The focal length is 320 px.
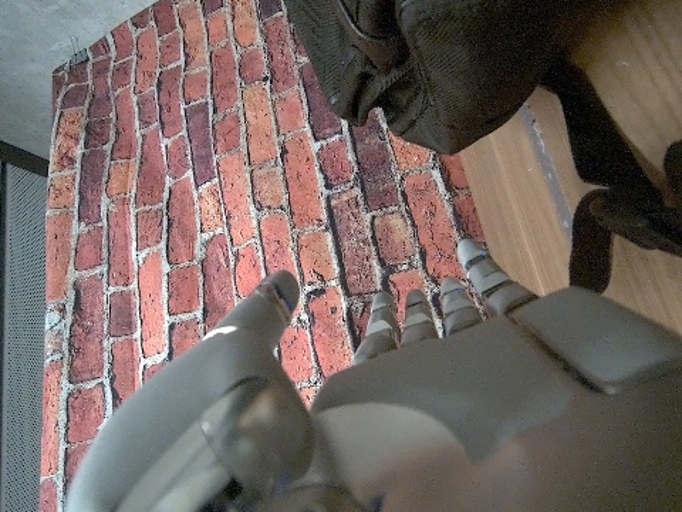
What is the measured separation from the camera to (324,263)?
0.55 metres

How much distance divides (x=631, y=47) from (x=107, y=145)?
3.118ft

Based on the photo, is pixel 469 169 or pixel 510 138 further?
pixel 469 169

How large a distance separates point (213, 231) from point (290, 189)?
17.5 cm

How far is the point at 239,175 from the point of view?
0.65 metres

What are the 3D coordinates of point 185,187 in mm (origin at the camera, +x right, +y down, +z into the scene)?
(-322, -132, 698)

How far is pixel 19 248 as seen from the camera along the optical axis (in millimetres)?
1320

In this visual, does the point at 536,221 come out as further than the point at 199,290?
No

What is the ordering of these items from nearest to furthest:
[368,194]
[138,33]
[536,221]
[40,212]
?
[536,221] → [368,194] → [138,33] → [40,212]

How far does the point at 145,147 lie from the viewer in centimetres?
76.3

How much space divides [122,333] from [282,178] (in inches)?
16.01

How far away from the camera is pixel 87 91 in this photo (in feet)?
2.89

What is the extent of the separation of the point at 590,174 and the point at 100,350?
778 millimetres

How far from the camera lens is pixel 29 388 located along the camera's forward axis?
121.0 cm

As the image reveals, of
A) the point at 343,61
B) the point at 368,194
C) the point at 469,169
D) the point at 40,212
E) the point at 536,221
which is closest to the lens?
the point at 343,61

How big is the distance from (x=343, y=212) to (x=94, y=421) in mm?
558

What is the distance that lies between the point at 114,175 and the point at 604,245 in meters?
0.89

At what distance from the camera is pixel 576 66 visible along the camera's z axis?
0.17 metres

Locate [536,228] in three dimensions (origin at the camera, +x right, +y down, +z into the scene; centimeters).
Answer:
(18.9, -2.4, 28.9)

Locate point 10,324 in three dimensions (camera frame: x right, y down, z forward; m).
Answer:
(-1.160, 0.227, 1.225)

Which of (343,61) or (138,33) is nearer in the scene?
(343,61)

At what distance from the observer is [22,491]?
43.33 inches

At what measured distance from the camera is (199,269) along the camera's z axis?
636 mm
